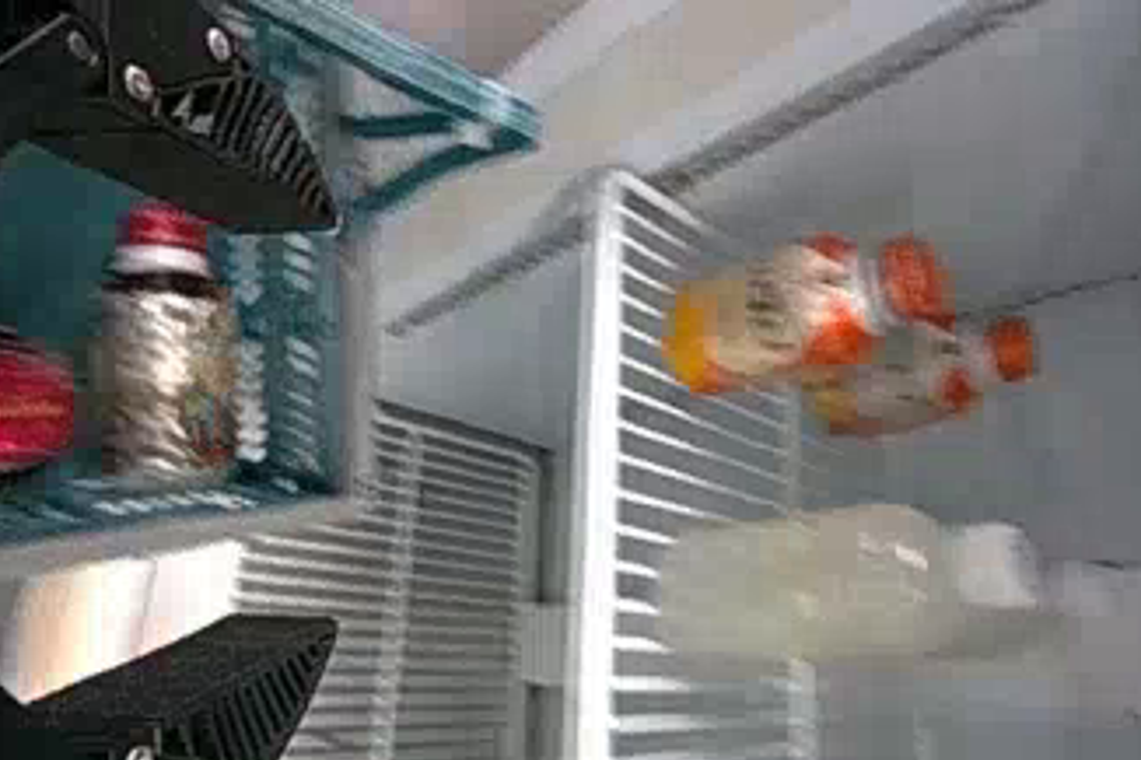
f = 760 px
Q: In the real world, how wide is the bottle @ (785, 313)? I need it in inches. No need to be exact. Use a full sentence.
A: The bottle @ (785, 313) measures 2 inches across.
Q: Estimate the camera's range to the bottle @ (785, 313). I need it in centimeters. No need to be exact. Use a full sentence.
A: Measured from the camera, the bottle @ (785, 313) is 35 centimeters away.
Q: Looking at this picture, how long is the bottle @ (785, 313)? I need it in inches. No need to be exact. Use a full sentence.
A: At full length, the bottle @ (785, 313) measures close to 5 inches.
